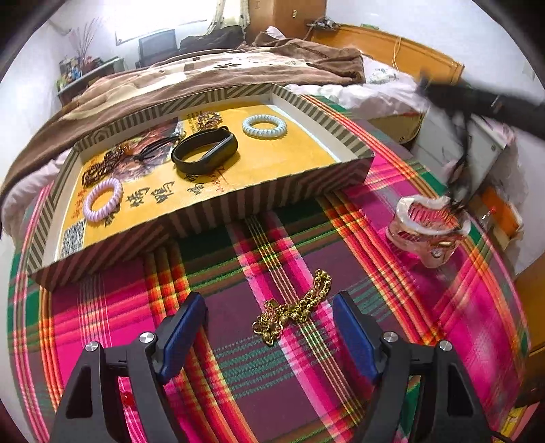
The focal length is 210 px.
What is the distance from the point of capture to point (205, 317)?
0.380ft

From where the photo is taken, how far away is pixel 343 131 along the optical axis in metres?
0.183

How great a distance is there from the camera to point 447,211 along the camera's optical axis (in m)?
0.128

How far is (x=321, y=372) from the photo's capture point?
0.099 meters

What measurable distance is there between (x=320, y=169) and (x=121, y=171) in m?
0.210

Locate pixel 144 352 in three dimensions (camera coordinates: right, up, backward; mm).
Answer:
(-49, -44, -62)

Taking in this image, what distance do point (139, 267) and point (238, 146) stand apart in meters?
0.153

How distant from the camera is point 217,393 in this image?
0.298ft

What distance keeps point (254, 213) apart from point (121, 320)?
0.411ft

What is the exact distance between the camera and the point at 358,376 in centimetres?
9.7

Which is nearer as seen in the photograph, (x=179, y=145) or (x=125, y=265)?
(x=125, y=265)

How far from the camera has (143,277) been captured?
0.127m

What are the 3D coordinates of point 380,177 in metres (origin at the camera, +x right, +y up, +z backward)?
(0.119, 0.065, -0.196)

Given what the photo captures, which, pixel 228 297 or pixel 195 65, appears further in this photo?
pixel 195 65

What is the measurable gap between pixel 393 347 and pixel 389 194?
0.162 metres

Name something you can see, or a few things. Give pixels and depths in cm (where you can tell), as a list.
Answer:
- lilac coil ring (102, 199)
- pale blue coil ring (265, 125)
- red bead (127, 398)
- plaid cloth (341, 239): 15.0 cm
- striped box tray (211, 208): 12.7 cm
- gold chain (295, 308)

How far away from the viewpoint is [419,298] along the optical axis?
12.3 centimetres

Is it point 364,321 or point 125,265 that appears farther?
point 125,265
